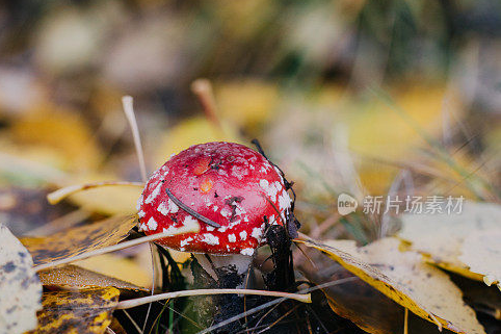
**What does the thin twig @ [211, 292] measure across? Answer in m. Format: JSON**
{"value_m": 0.002}

**The length of the thin twig @ [211, 292] is what? Answer in m. Format: JSON**
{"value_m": 0.063}

